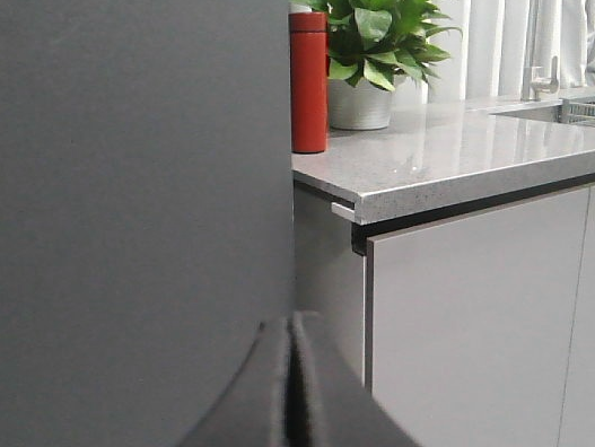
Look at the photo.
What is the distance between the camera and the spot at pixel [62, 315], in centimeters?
The spot at pixel [62, 315] sits about 52.9 cm away.
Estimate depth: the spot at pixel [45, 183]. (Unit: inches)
It's about 19.4 in away.
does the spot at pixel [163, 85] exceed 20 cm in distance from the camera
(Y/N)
Y
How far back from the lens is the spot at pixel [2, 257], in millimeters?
Maybe 484 mm.
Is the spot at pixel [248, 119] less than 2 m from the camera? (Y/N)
Y
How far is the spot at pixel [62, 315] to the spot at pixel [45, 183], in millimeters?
It comes to 128 mm.
